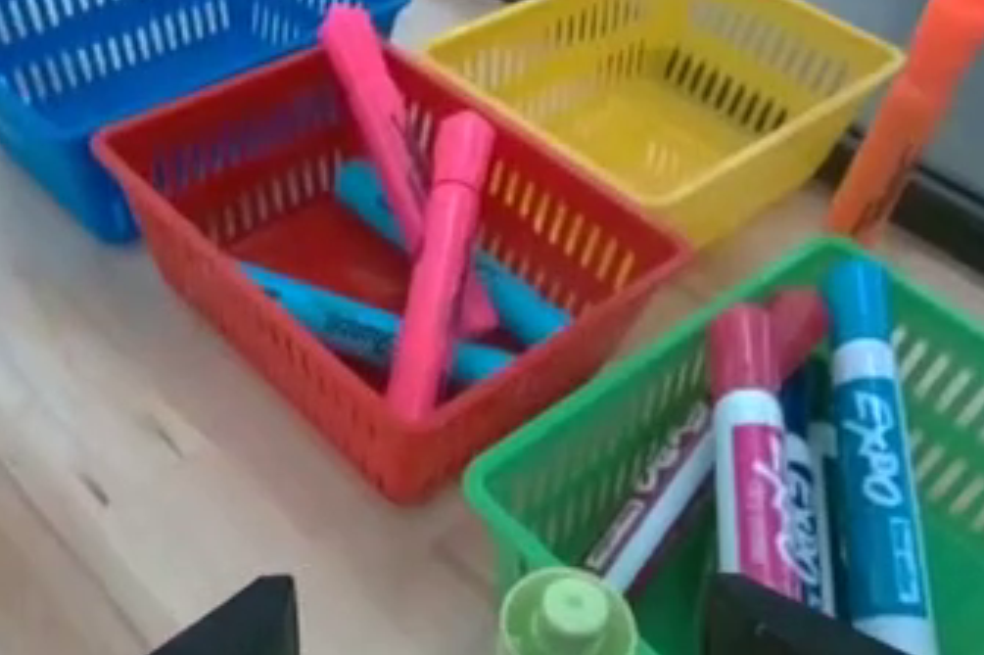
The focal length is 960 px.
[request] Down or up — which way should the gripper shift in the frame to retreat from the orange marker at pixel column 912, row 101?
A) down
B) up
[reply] A
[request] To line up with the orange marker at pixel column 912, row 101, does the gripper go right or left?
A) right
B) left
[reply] A
